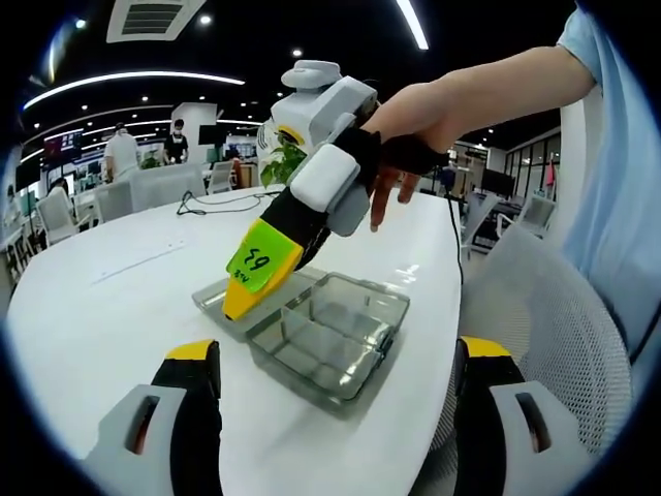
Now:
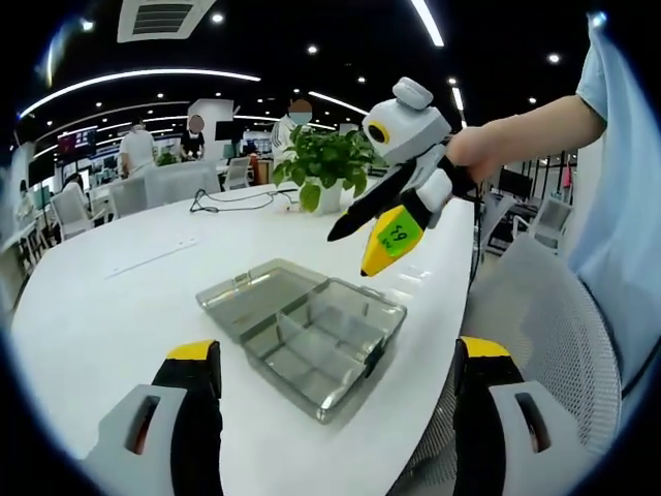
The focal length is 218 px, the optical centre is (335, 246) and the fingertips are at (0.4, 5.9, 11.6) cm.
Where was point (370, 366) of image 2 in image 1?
[383, 355]
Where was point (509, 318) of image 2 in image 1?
[507, 309]
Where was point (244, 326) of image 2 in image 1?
[247, 323]
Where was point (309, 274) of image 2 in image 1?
[307, 270]
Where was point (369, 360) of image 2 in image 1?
[382, 348]
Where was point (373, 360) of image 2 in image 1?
[385, 349]
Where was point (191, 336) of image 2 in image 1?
[190, 336]
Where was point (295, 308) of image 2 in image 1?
[299, 303]
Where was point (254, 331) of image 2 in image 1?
[259, 328]
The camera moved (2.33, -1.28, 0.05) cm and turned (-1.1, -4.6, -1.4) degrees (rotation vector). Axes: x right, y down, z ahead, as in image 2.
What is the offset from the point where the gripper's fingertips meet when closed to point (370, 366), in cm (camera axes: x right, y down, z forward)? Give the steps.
In image 1: (383, 355)
Lens distortion: large, but it has little effect on this depth
With the camera's turn undone = (383, 355) rotated by (1.1, 4.6, 1.4) degrees = (398, 353)
Shift in x = 398 - 370 = 28 px
Pixels from centre = 398 - 335 = 63 px
Depth = (focal length × move right - pixels from centre × move ahead) / shift = (218 × 2.33 - 63 × 0.05) / 28 = (507.94 - 3.15) / 28 = 504.79 / 28 = 18.0 cm
Right of the camera ≈ 3.2 cm
Down from the camera ≈ 11.2 cm
From the fingertips = (right, down, depth) - fingertips = (3.2, 11.2, 18.0) - (0.4, 5.9, 11.6) = (2.8, 5.3, 6.4) cm
Between the fingers? no
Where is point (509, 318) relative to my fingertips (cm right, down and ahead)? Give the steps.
In image 1: (507, 309)
Lens distortion: too large to triangulate
Estimated depth ≈ 21.7 cm
Right of the camera ≈ 24.0 cm
Down from the camera ≈ 10.0 cm
From the fingertips = (right, down, depth) - fingertips = (24.0, 10.0, 21.7) - (0.4, 5.9, 11.6) = (23.6, 4.1, 10.1) cm
Between the fingers? no
